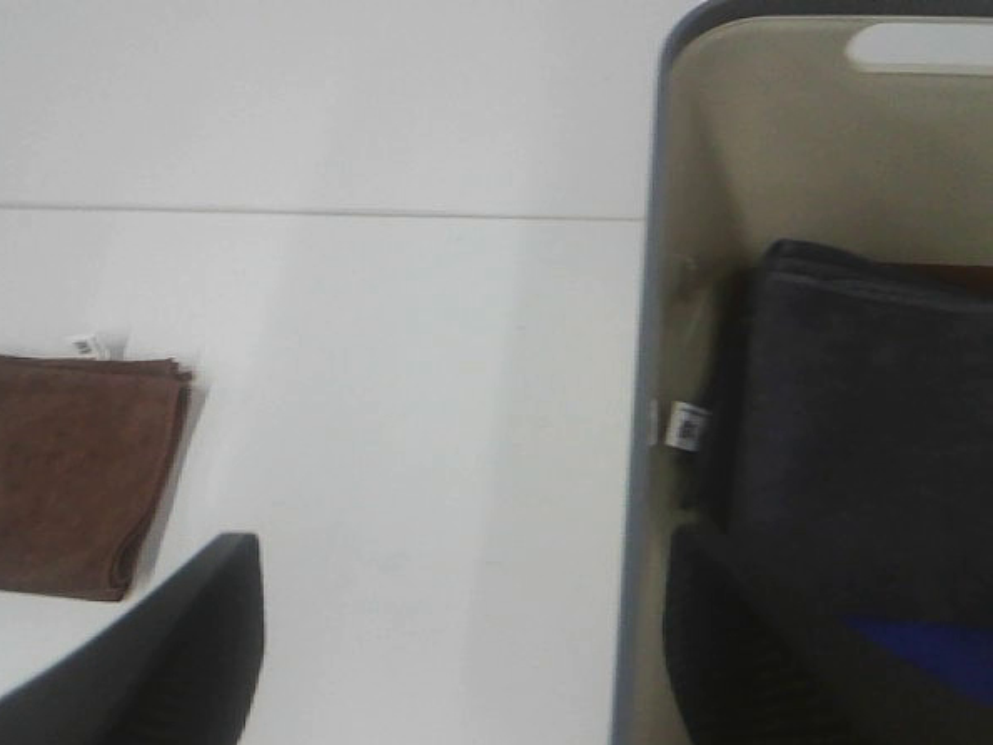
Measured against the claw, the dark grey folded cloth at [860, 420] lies right.
